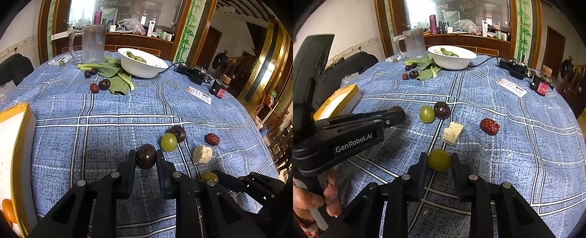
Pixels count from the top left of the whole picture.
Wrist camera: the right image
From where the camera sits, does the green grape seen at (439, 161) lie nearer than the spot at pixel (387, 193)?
No
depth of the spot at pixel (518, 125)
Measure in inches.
6.1 inches
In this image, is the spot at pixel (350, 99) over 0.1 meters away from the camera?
Yes
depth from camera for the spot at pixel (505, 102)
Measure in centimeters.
19.4 centimeters
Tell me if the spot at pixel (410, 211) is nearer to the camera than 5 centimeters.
No
